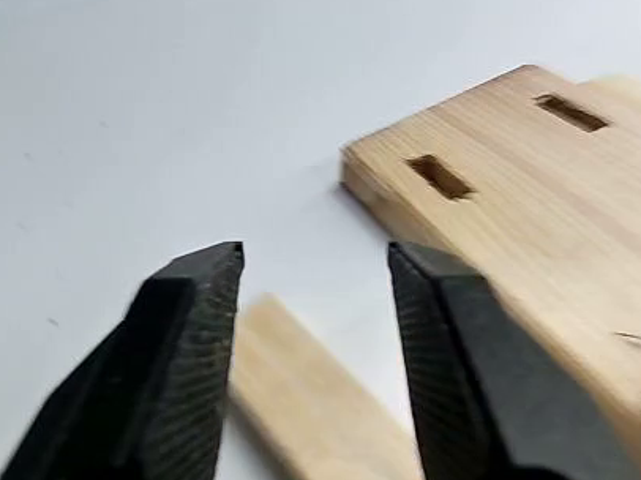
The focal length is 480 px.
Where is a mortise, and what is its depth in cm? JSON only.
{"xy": [550, 103], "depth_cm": 27.3}
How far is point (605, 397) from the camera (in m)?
0.158
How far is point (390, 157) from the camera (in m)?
0.247
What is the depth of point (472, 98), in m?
0.277
